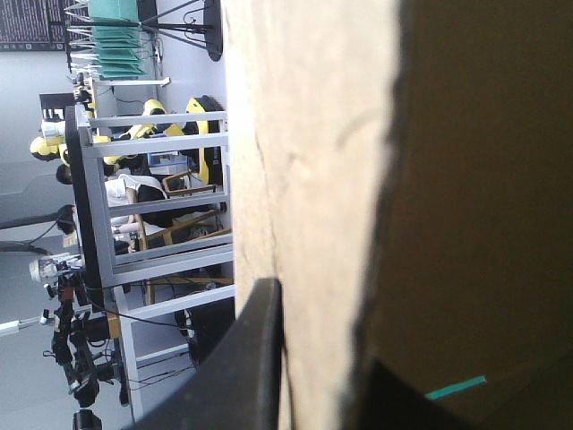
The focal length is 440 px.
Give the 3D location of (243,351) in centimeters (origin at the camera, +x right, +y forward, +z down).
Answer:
(-0.7, 8.1, 2.9)

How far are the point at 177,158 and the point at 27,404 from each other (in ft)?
7.089

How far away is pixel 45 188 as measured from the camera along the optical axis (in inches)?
171.10

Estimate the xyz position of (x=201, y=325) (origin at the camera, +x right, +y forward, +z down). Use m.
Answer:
(-0.516, 2.823, 0.845)

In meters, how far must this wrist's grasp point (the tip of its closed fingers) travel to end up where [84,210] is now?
2.046

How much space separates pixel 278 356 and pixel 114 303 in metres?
2.716

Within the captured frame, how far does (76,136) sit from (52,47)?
2.977m

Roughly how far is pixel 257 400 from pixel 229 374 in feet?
0.033

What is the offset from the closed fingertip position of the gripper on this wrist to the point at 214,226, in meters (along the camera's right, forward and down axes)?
(-0.569, 3.532, 0.245)

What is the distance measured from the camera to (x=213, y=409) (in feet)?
0.206

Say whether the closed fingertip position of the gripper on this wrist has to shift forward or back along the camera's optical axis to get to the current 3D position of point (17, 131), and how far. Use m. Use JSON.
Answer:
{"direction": "forward", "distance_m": 4.136}

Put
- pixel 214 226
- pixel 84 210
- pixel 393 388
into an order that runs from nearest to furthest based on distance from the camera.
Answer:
1. pixel 393 388
2. pixel 84 210
3. pixel 214 226

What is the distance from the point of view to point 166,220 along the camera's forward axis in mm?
3589

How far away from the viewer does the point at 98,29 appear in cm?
363.8

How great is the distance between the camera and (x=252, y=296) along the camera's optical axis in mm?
103

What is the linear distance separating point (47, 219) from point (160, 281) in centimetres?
194.3

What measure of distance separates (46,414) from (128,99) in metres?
2.825

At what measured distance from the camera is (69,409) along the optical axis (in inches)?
128.64

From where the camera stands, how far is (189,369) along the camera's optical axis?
10.689 feet

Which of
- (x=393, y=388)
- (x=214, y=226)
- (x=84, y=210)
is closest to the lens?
(x=393, y=388)

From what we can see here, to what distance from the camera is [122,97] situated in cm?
444.2

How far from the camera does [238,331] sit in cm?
8.8

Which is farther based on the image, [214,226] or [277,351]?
[214,226]

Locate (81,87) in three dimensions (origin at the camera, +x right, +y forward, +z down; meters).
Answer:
(-1.824, 4.050, -0.958)

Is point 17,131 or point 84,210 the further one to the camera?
point 17,131
